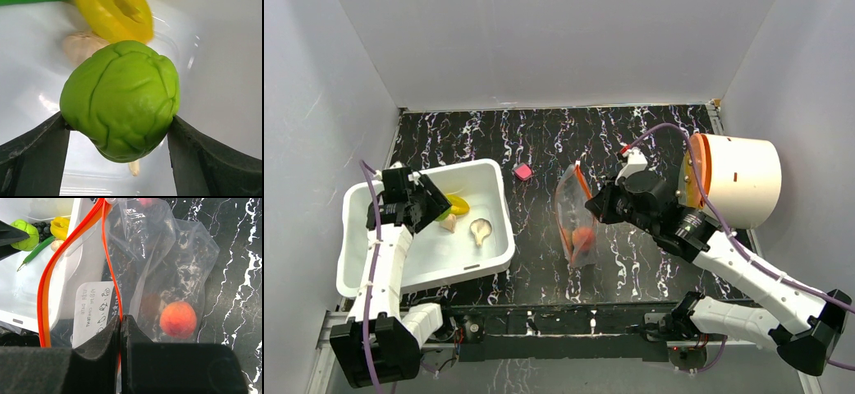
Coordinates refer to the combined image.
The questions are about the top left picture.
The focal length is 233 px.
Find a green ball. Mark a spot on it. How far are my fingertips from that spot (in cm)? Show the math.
Where the fingertips would meet: pixel (118, 116), depth ≈ 14.9 cm
Green ball: pixel (121, 97), depth ≈ 11.0 cm
Forward = object depth − fingertip depth = 11.0 − 14.9 = -3.9 cm
Right of the fingertips ≈ 0.2 cm
Down from the fingertips ≈ -1.4 cm
Total distance = √(forward² + right² + down²) = √((-3.9)² + 0.2² + (-1.4)²) = 4.1 cm
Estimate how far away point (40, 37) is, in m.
0.238
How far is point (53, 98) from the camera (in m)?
0.258
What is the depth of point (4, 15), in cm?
22.2
